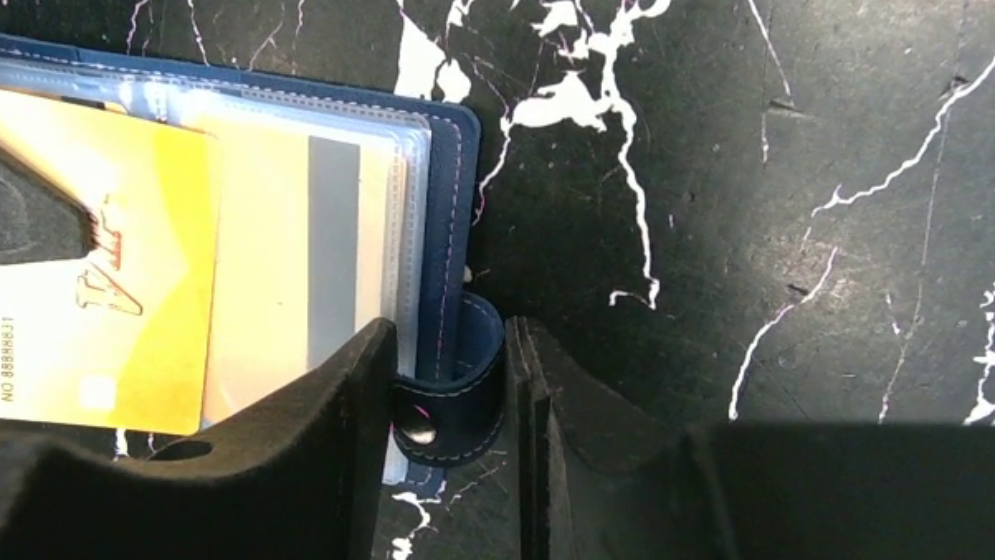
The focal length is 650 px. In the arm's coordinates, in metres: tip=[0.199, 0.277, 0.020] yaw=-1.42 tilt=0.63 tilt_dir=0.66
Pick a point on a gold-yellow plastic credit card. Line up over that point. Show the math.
Gold-yellow plastic credit card: at (93, 341)
Going straight down, the gripper lands at: (452, 325)
Offset right in the picture ≈ -0.090 m
Offset up in the picture ≈ -0.010 m
Picture right, in the arm's axes = (cos(yaw), sin(yaw)) = (cos(-1.42), sin(-1.42)) = (0.150, -0.989)
Picture up, in the arm's axes = (-sin(yaw), cos(yaw)) = (0.989, 0.150)
Move = offset right × picture right + offset up × picture up = -0.090 × (0.150, -0.989) + (-0.010) × (0.989, 0.150) = (-0.023, 0.088) m
Goal = tip + move = (0.199, 0.277) + (-0.023, 0.088) = (0.176, 0.365) m
Distance to move = √((-0.023)² + 0.088²) = 0.091 m
Lined up already (within 0.02 m)? 0.091 ≥ 0.02, so no
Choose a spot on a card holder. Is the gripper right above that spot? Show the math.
Card holder: at (453, 393)
Going straight down, the gripper lands at: (452, 325)
Offset right in the picture ≈ 0.006 m
Offset up in the picture ≈ -0.007 m
Picture right, in the arm's axes = (cos(yaw), sin(yaw)) = (cos(-1.42), sin(-1.42)) = (0.150, -0.989)
Picture up, in the arm's axes = (-sin(yaw), cos(yaw)) = (0.989, 0.150)
Move = offset right × picture right + offset up × picture up = 0.006 × (0.150, -0.989) + (-0.007) × (0.989, 0.150) = (-0.006, -0.007) m
Goal = tip + move = (0.199, 0.277) + (-0.006, -0.007) = (0.193, 0.270) m
Distance to move = √((-0.006)² + (-0.007)²) = 0.009 m
Lined up (within 0.02 m)? 0.009 < 0.02, so yes
